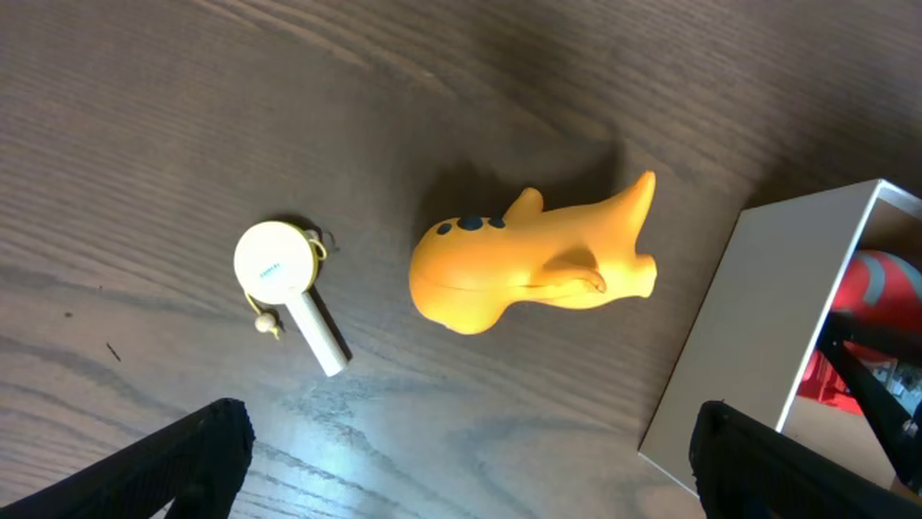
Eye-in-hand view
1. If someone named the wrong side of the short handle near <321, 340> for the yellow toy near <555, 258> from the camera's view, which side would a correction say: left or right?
right
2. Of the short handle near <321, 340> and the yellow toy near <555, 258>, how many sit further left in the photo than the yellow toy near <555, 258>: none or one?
one
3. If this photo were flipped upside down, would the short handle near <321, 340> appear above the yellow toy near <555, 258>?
yes
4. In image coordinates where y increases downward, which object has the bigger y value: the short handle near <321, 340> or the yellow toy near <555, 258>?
the short handle
